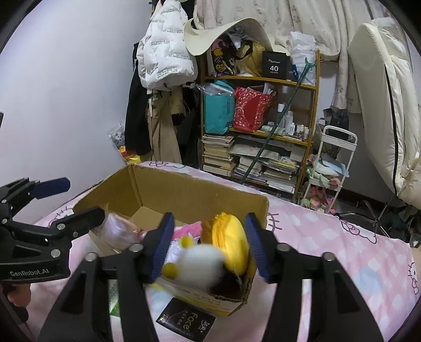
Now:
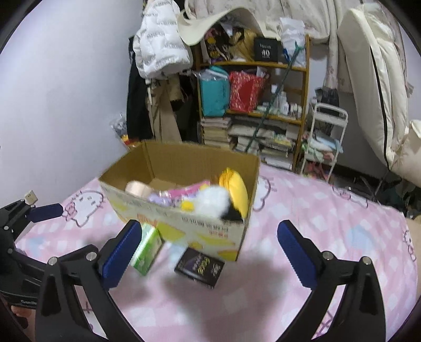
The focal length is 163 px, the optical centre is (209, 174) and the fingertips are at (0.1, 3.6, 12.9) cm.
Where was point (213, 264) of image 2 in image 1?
[201, 321]
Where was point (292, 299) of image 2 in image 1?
out of view
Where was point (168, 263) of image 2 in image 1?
[150, 311]
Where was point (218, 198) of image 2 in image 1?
[208, 264]
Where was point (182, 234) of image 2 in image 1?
[165, 289]
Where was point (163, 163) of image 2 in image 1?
[152, 192]
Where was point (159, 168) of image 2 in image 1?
[147, 197]
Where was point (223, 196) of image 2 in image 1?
[214, 261]
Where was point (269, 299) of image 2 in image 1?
out of view
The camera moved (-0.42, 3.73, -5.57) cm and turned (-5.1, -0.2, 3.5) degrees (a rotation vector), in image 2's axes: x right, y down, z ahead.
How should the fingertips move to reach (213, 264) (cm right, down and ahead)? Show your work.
Same point in image 1: (201, 321)
Lens distortion: too large to triangulate
Depth by eye ≈ 21.2 cm
Right of the camera ≈ 0.6 cm
Down from the camera ≈ 13.2 cm
From the fingertips = (right, down, depth) - fingertips = (0.6, 13.2, 21.2) - (0.1, 3.6, 12.9) = (0.5, 9.6, 8.3) cm
Between the fingers? no
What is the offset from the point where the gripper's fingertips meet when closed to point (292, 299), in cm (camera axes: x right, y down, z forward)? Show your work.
Same point in image 1: out of view, so can't triangulate
Depth by eye ≈ 16.3 cm
Right of the camera ≈ 12.2 cm
Down from the camera ≈ 18.4 cm
From the fingertips = (right, down, depth) - fingertips = (12.2, 18.4, 16.3) - (0.1, 3.6, 12.9) = (12.1, 14.8, 3.4) cm
Between the fingers? no
